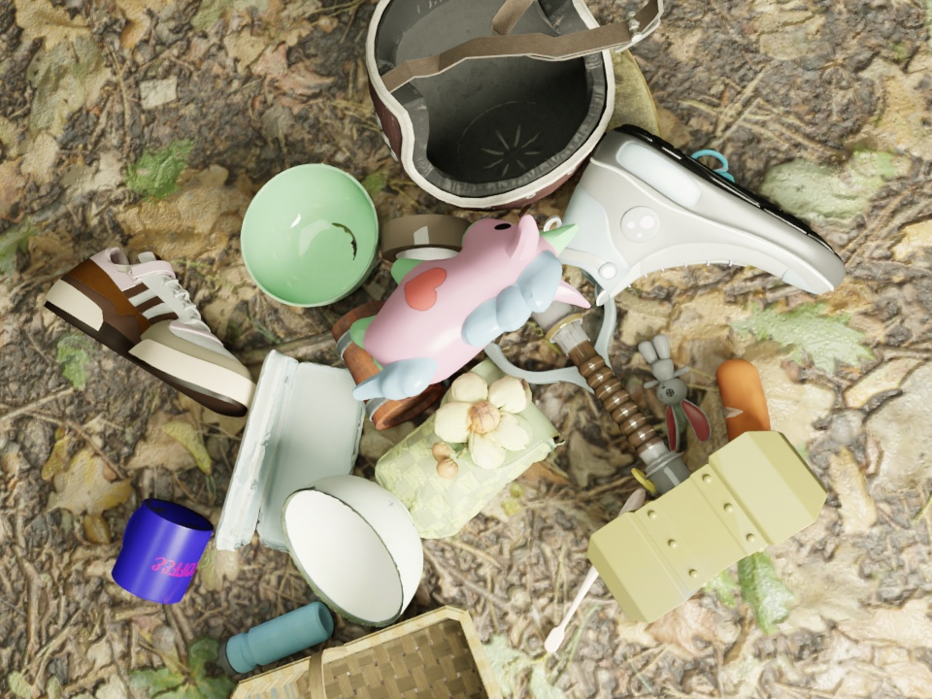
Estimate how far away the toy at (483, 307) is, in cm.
80.1
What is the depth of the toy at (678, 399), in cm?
85.4
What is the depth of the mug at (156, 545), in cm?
95.8
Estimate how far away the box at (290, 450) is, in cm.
91.0
